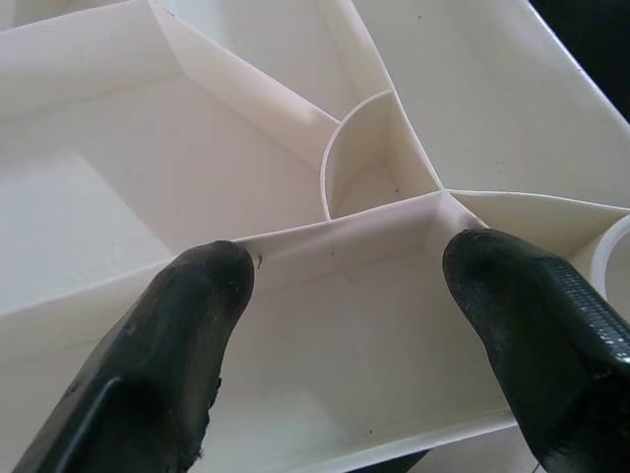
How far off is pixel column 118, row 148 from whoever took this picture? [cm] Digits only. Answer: 16.9
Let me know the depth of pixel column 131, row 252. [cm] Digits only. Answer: 14.5
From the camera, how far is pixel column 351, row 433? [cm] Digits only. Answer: 10.5
